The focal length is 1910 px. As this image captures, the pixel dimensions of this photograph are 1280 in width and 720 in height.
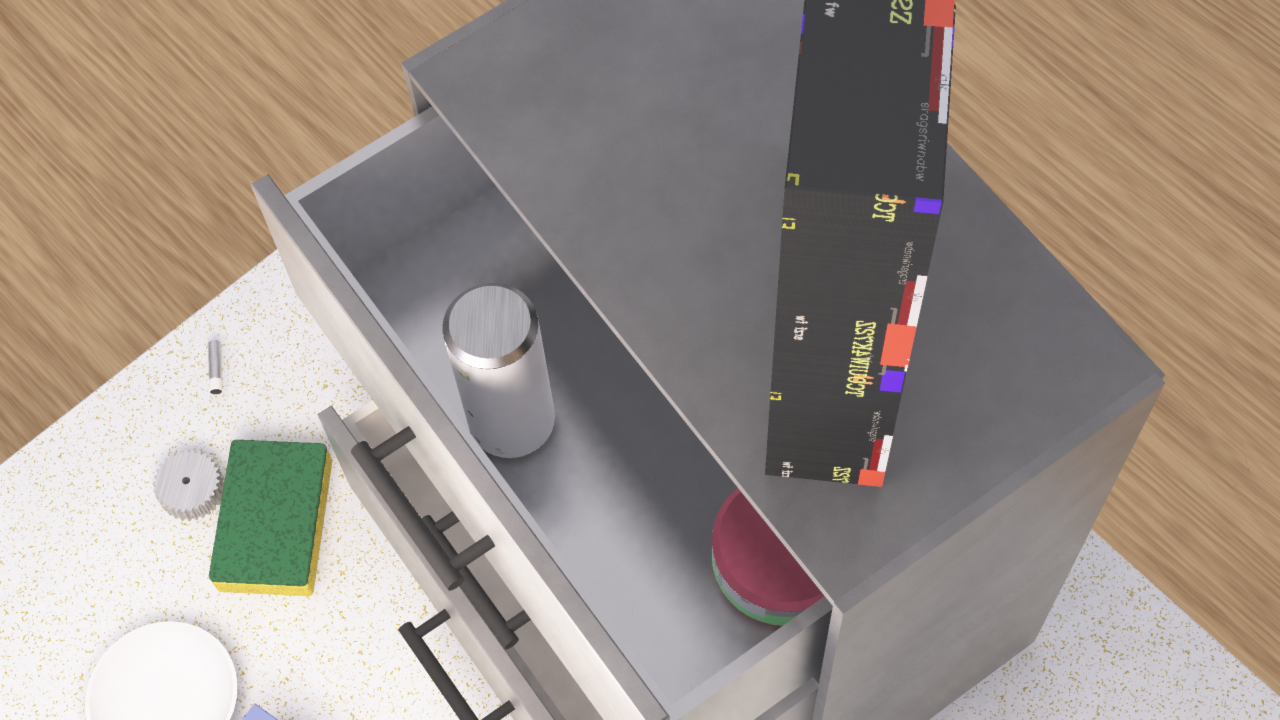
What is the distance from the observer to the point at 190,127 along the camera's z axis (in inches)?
95.32

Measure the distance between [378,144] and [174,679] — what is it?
50.2 cm

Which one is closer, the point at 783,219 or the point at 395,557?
the point at 783,219

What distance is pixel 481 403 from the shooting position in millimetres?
1088

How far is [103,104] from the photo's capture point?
8.007ft

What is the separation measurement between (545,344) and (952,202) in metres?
0.28

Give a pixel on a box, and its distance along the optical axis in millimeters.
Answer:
(856,230), 756 millimeters

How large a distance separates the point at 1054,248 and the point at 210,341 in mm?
1149

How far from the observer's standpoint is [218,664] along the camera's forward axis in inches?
55.60

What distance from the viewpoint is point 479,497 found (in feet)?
3.30

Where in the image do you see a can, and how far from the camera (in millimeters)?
(500, 369), 1046 millimeters

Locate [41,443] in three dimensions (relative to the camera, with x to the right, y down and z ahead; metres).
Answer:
(-0.473, 0.066, 1.512)

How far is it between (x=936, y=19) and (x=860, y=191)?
86 mm

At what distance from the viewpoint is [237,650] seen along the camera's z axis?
56.41 inches

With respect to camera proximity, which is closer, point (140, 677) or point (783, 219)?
point (783, 219)

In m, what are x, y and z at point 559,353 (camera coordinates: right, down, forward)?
(-0.050, -0.004, 1.191)

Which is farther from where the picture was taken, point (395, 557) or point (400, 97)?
point (400, 97)

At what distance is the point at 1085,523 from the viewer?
3.864 ft

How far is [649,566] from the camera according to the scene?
44.41 inches
